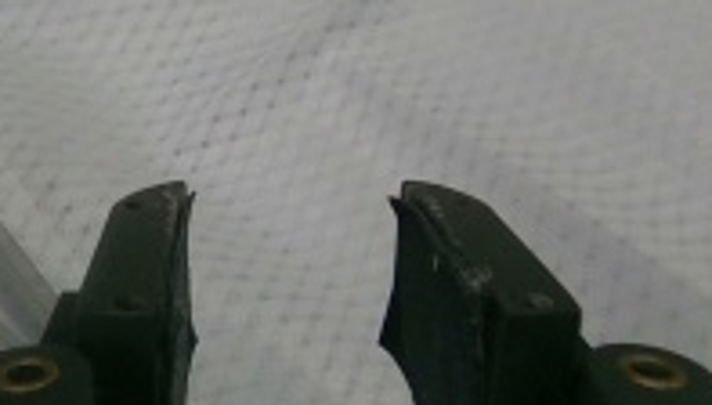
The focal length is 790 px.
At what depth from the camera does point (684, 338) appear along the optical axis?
17.3cm

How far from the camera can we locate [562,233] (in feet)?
0.61

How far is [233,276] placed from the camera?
0.18m

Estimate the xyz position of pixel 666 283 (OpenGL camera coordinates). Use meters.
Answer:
(0.066, -0.018, -0.180)

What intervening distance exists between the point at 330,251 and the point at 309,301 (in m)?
0.01

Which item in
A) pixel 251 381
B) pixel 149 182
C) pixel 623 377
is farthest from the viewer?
pixel 149 182

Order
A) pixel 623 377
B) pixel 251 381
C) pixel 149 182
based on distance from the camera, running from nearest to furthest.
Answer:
pixel 623 377 → pixel 251 381 → pixel 149 182

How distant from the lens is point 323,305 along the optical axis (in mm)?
176

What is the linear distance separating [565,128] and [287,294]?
8.0 centimetres

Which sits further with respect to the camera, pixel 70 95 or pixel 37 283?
pixel 70 95

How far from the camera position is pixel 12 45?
0.21 meters

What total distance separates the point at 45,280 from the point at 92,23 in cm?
8.0

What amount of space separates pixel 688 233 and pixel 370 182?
7.2cm

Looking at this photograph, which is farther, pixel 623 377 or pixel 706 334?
pixel 706 334

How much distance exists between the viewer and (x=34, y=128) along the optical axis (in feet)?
0.65

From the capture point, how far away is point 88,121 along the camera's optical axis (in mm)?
200

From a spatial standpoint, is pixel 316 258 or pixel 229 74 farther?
pixel 229 74

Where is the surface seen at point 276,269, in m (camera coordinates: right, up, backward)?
(-0.019, -0.015, -0.180)

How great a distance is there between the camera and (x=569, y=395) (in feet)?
0.25

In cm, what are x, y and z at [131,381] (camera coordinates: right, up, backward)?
(-2.1, -1.7, -7.1)

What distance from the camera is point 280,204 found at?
0.621 feet

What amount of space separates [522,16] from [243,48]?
0.245 feet

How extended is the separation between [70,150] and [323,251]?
0.07 meters
